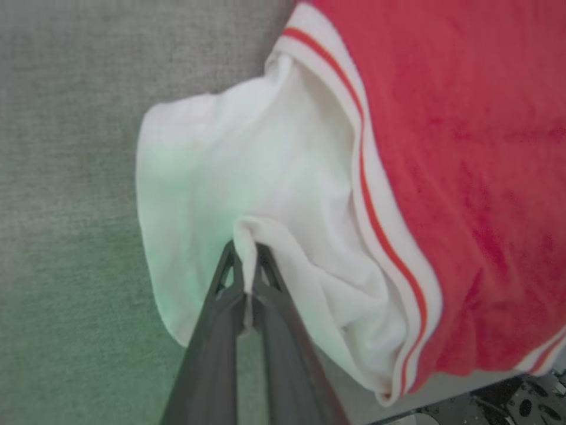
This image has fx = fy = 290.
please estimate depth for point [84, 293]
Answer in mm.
85
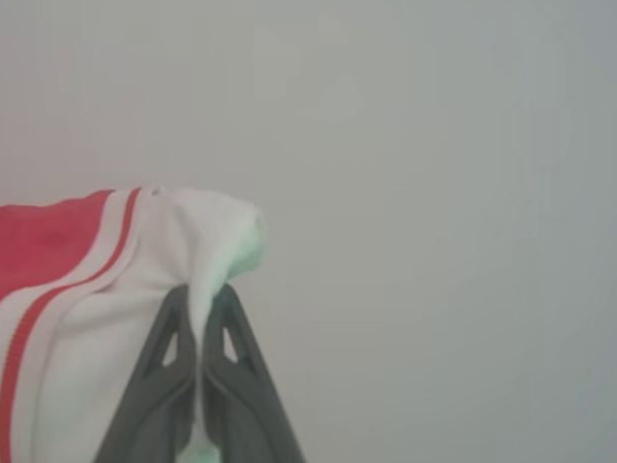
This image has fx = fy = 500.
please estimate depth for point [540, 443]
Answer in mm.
355
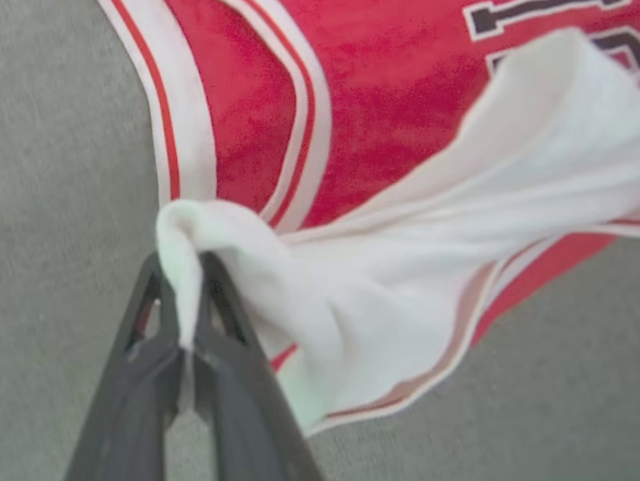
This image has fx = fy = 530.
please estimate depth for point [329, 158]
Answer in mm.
203
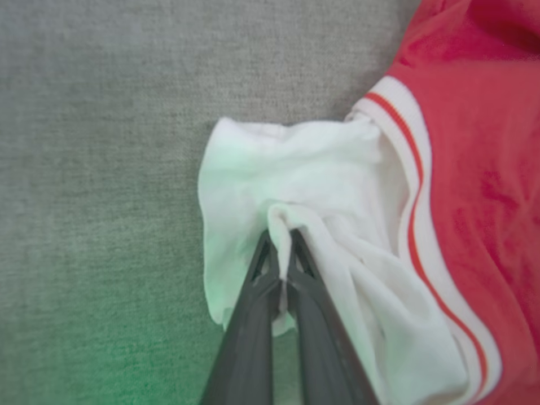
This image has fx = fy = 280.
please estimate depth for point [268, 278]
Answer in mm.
74
